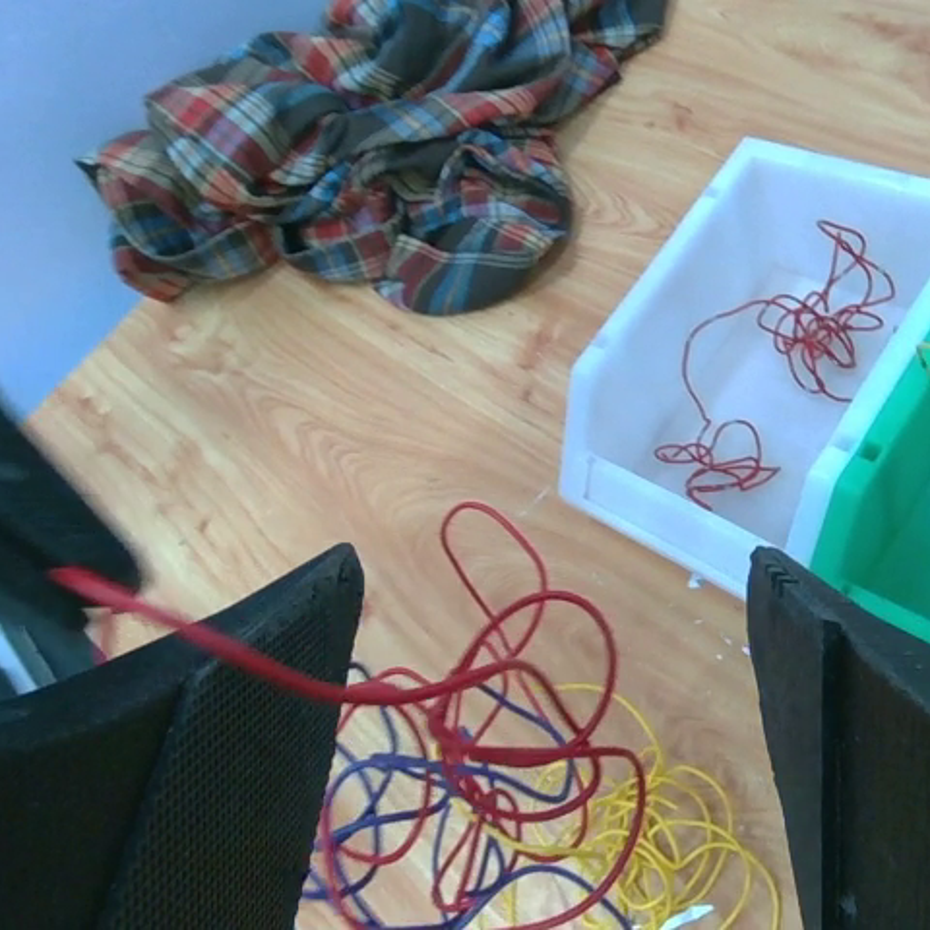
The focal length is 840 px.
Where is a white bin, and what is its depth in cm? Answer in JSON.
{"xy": [748, 250], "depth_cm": 40.6}
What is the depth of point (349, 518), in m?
0.454
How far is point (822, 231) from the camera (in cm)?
38.9
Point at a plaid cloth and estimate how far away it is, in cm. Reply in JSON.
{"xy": [341, 155], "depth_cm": 50.2}
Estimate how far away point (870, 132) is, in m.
0.465
